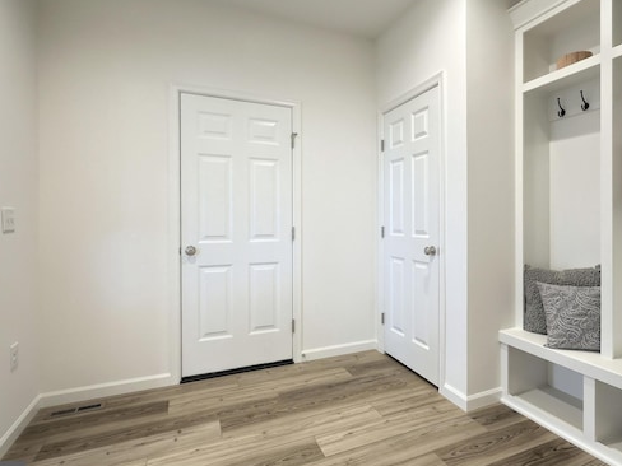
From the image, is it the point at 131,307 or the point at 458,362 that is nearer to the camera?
the point at 458,362

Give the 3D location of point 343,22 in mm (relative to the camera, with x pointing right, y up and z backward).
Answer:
(273, 1701, -2677)

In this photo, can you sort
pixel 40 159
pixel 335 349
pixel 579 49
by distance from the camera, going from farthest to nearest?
pixel 335 349 → pixel 40 159 → pixel 579 49

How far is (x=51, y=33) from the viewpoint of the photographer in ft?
7.39

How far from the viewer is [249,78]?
8.60ft

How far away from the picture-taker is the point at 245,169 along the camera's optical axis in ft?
8.66

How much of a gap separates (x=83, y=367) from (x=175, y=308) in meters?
0.61

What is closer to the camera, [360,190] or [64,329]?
[64,329]

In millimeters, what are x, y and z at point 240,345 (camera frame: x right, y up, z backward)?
(-513, -844, -2697)

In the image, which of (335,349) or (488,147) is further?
(335,349)

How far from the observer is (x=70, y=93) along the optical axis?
2.29 meters

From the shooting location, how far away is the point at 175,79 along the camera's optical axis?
8.09ft

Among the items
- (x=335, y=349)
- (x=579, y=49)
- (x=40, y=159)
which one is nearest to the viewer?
(x=579, y=49)

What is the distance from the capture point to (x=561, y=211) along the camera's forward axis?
2022 millimetres

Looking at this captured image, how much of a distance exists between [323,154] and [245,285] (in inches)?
47.8

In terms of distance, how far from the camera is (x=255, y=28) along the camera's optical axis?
2.62m

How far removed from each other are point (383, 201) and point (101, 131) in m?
2.07

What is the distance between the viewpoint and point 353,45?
287 centimetres

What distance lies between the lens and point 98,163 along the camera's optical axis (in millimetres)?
2353

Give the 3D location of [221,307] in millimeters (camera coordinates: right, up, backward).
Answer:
(-642, -543, -2640)

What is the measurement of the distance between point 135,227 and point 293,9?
6.40 feet

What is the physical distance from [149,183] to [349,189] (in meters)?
1.50

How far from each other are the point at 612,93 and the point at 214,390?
9.52 ft
